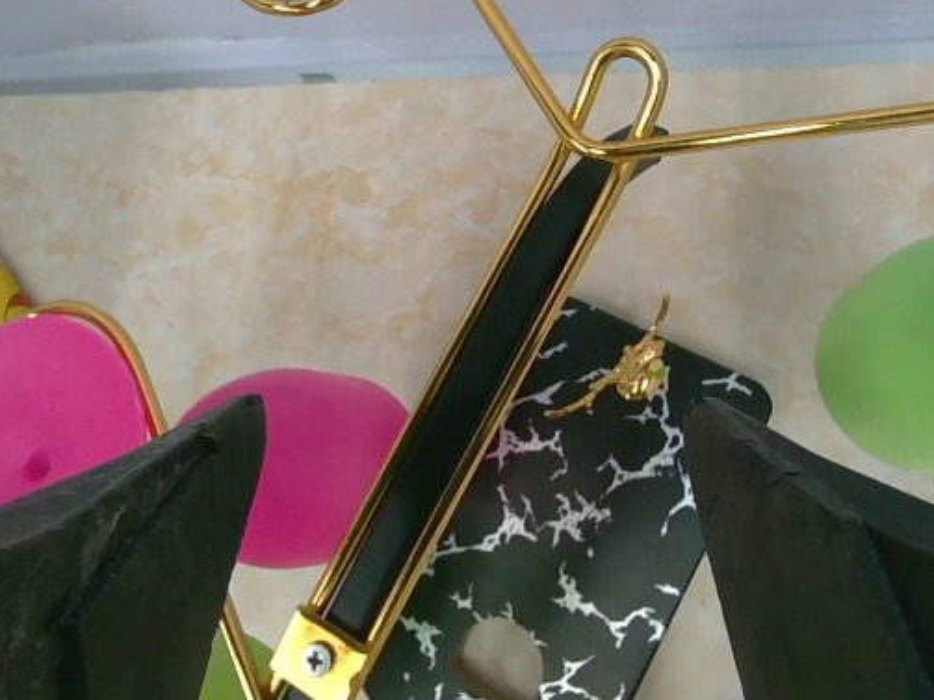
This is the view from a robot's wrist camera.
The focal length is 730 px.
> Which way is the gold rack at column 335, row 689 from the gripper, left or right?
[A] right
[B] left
B
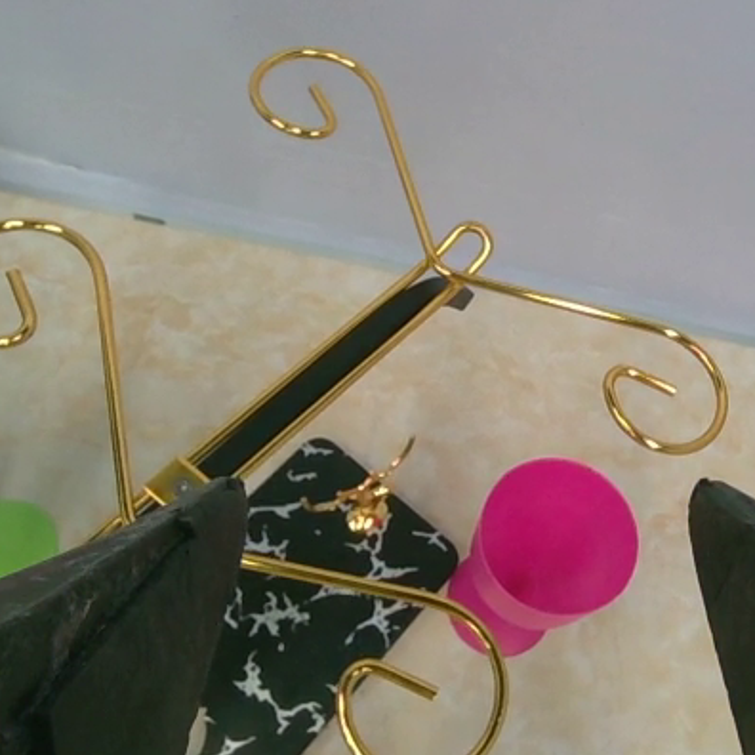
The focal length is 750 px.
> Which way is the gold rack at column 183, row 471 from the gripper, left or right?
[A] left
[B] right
A
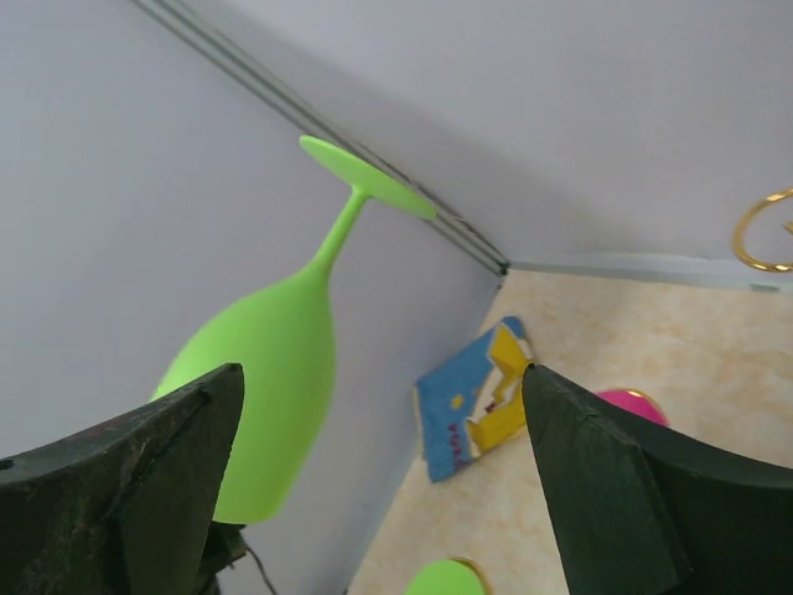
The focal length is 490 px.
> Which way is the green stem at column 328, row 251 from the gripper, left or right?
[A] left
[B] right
A
